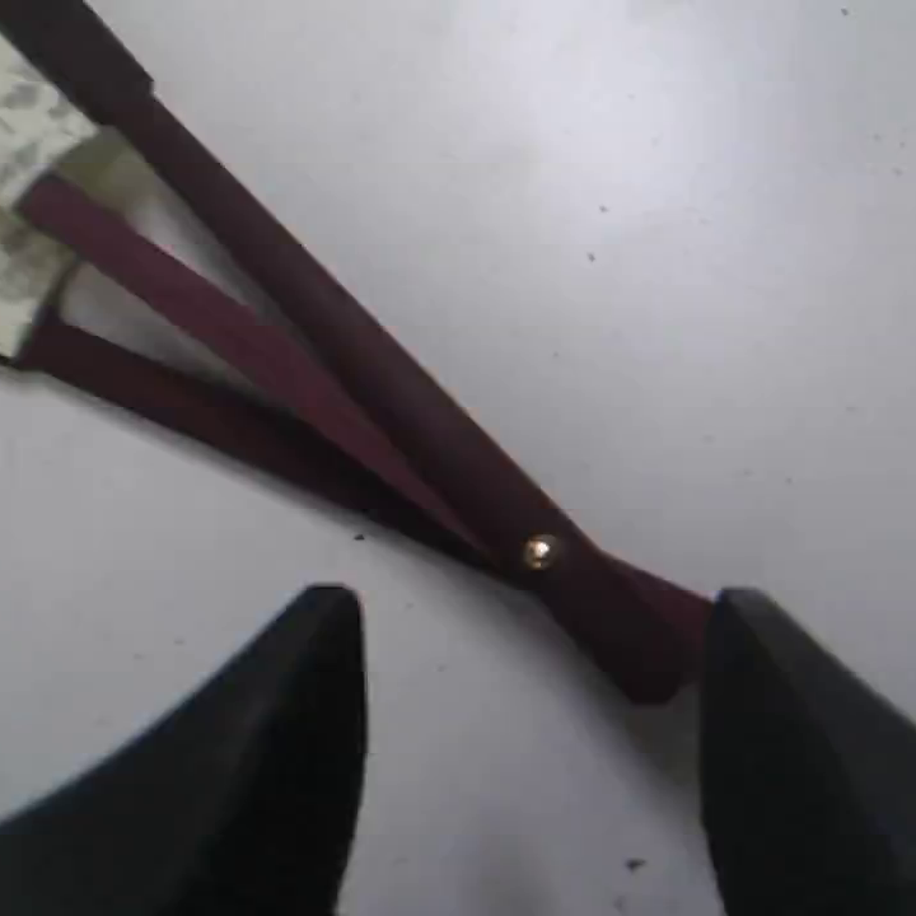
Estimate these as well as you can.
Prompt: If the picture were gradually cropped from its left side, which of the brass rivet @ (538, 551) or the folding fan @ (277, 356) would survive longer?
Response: The brass rivet.

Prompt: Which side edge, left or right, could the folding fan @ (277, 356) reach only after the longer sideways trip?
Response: Right.

